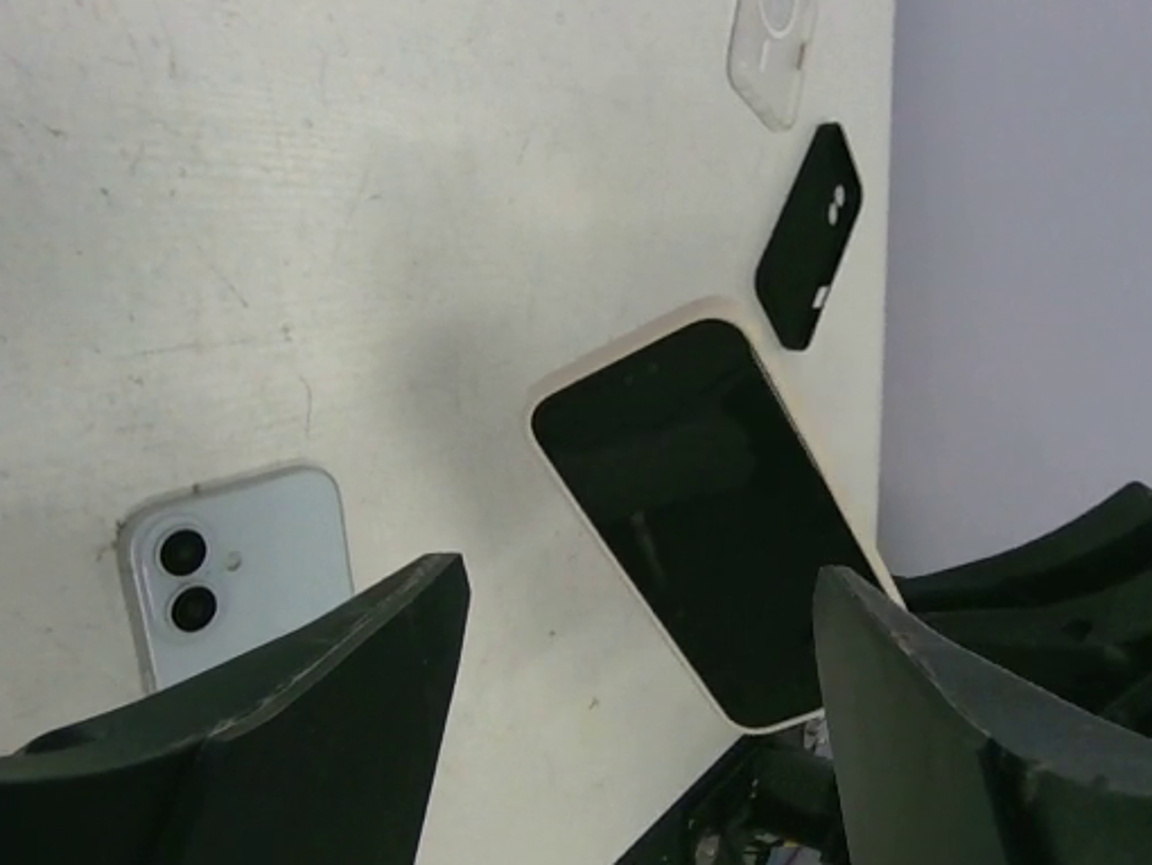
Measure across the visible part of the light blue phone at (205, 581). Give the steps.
Real size: about 7.0 cm
Endpoints: (129, 601), (346, 547)
Apparent size = sqrt((346 - 129)^2 + (601 - 547)^2) = 224 px
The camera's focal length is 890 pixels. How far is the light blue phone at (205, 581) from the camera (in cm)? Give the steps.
Distance from the camera = focal length * real size / apparent size = 890 * 7.0 / 224 = 27.8 cm
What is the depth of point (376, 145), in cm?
30.4
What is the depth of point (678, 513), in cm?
26.9
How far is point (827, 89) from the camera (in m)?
0.599
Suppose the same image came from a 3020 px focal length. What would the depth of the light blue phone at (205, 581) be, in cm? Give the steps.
Distance from the camera = focal length * real size / apparent size = 3020 * 7.0 / 224 = 94.4 cm
